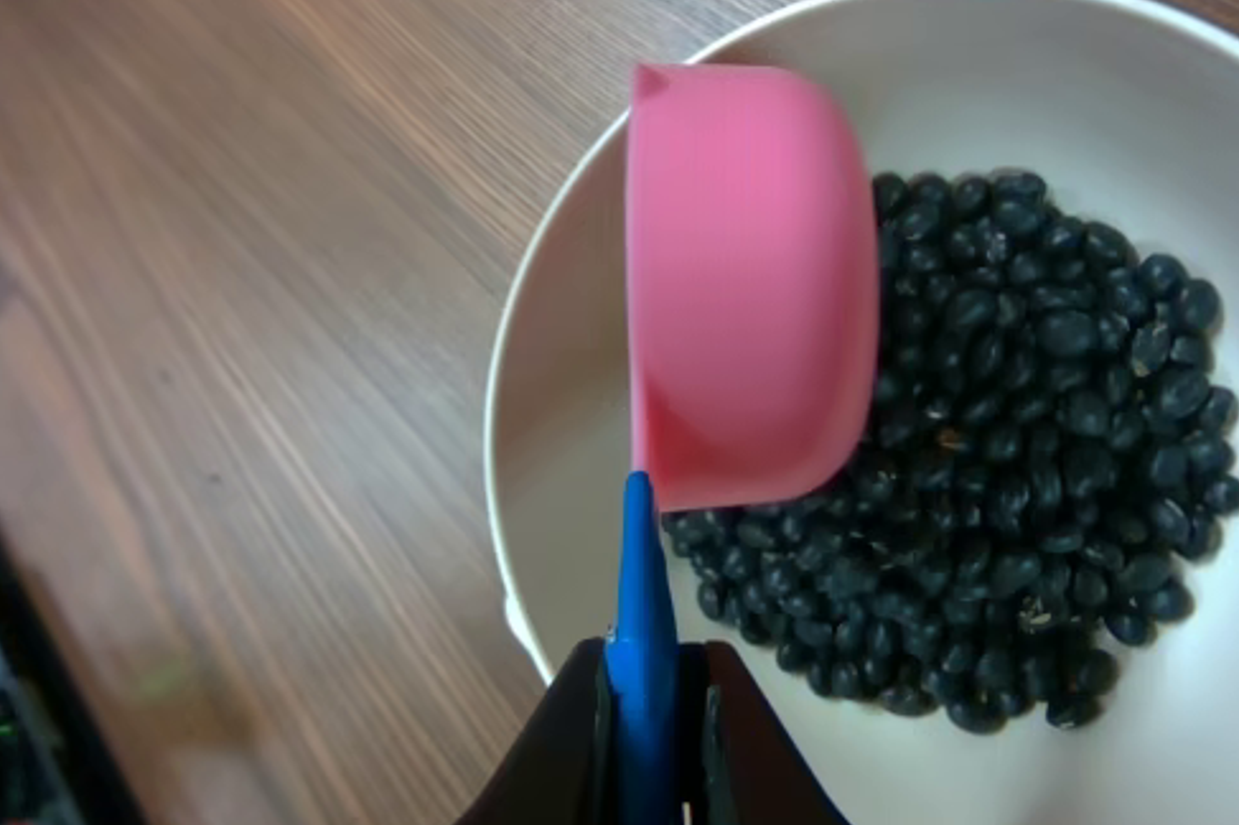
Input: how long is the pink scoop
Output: Somewhere around 63mm.
